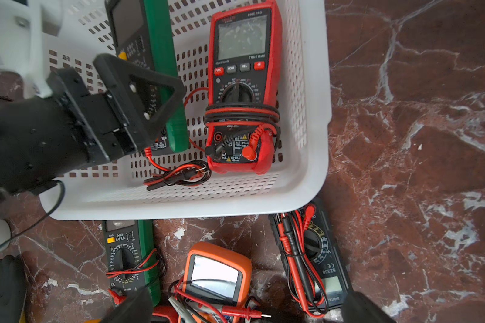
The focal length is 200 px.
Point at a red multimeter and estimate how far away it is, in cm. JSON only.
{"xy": [243, 116], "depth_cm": 20.9}
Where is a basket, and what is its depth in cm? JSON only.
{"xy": [299, 180], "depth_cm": 16.1}
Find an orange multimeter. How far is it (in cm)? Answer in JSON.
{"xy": [218, 269], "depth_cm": 24.3}
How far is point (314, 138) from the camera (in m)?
0.154
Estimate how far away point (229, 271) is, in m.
0.239
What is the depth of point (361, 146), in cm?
23.6
